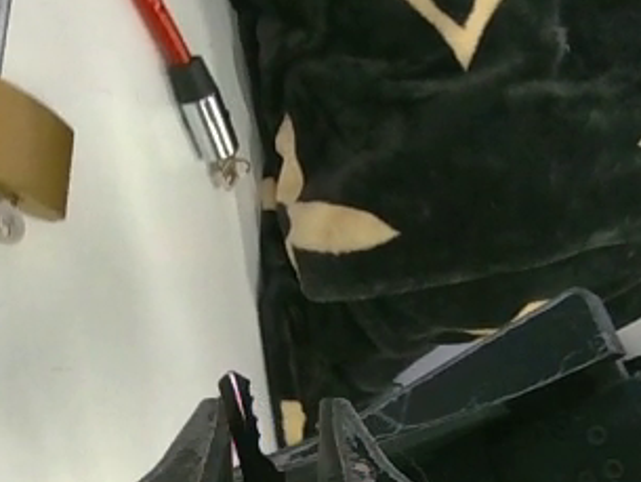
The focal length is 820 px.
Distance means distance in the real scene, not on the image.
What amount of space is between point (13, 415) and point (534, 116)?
0.35 meters

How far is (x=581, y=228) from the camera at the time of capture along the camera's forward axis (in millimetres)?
550

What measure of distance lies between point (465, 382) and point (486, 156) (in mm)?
319

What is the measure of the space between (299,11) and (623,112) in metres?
0.21

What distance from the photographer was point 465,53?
505 mm

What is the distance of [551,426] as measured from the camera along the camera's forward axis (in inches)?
8.63

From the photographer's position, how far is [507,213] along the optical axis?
0.53 metres

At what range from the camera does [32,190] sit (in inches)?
13.67

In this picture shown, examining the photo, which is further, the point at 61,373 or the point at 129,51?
the point at 129,51

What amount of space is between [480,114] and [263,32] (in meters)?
0.15

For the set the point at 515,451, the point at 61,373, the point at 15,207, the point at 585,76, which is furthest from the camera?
the point at 585,76

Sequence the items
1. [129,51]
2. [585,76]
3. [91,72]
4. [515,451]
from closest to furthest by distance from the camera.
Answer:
[515,451]
[91,72]
[129,51]
[585,76]

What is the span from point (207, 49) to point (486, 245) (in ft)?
0.72

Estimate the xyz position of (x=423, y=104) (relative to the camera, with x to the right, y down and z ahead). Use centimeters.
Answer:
(6.2, -8.2, 50.9)

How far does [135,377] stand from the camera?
42.4cm

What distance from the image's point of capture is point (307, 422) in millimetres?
580

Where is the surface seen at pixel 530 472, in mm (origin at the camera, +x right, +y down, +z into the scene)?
(56, 62, 218)

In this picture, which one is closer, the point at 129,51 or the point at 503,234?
the point at 129,51

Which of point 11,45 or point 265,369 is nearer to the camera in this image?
point 11,45

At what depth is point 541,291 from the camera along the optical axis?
59.7 centimetres

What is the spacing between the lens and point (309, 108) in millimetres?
541

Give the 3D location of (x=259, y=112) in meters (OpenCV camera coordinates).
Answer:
(-0.043, -0.089, 0.583)

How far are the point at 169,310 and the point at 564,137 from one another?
266 mm
